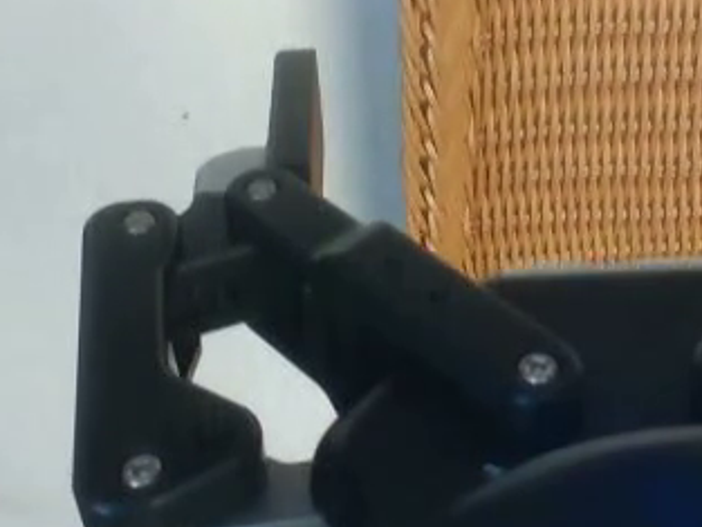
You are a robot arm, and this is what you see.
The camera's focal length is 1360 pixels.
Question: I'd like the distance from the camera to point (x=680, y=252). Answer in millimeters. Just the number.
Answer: 620

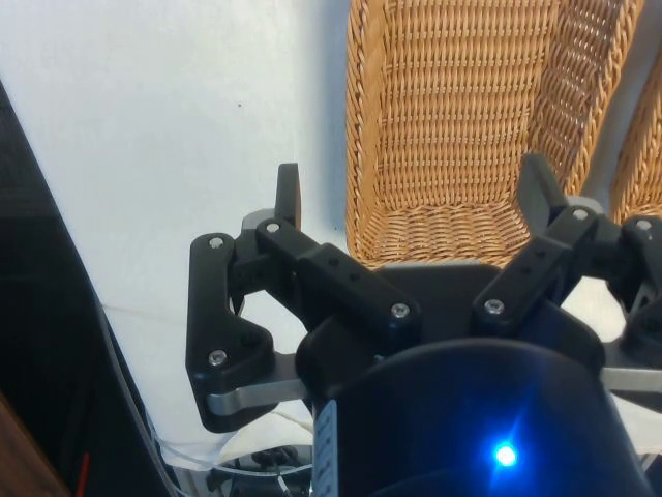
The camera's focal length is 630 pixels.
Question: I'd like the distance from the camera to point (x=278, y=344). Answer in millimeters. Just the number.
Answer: 767

